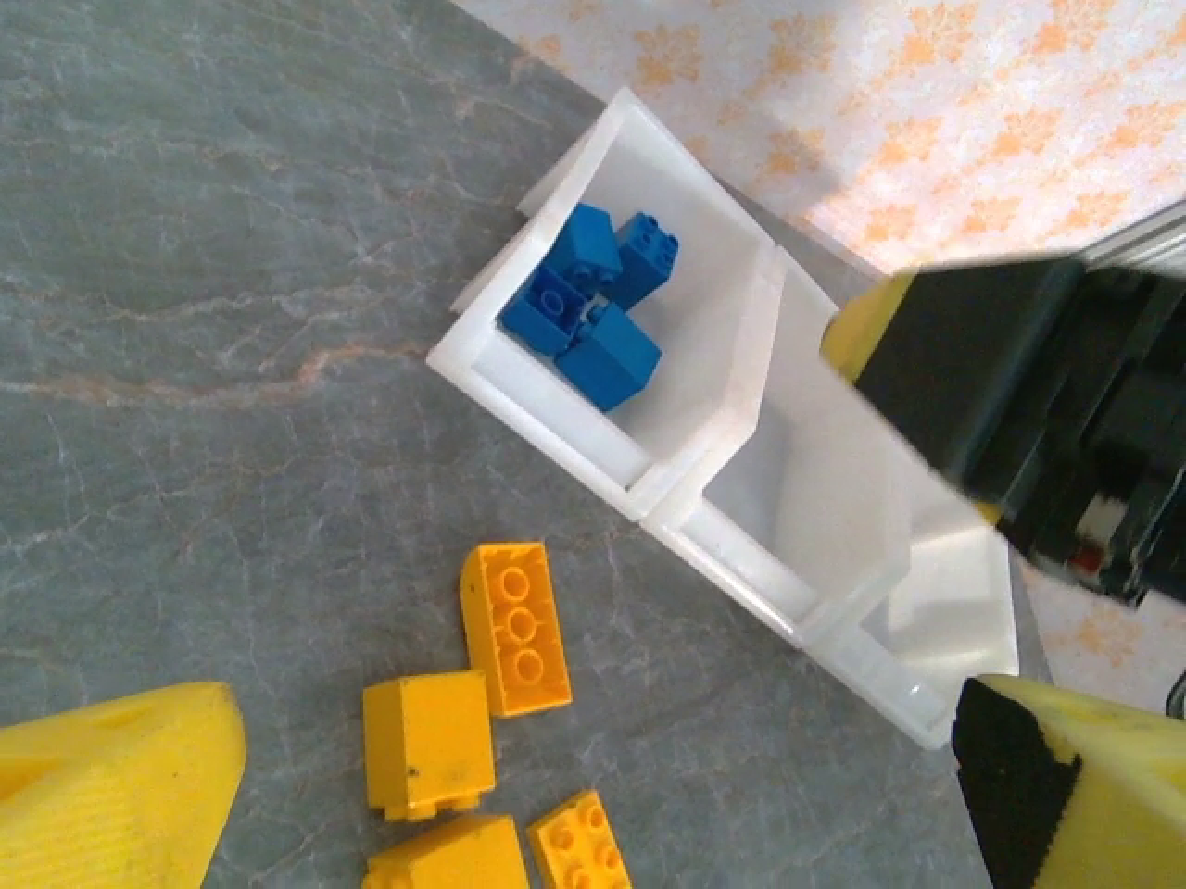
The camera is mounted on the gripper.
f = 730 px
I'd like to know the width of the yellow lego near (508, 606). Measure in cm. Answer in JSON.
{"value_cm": 3.6}
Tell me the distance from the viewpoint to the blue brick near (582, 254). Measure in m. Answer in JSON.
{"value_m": 0.370}
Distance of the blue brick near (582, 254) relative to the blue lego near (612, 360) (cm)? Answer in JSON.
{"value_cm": 5.8}
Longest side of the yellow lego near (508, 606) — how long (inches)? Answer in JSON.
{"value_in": 2.5}
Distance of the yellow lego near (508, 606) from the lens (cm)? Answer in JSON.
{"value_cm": 28.6}
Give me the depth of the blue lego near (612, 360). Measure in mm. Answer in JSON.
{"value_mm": 360}
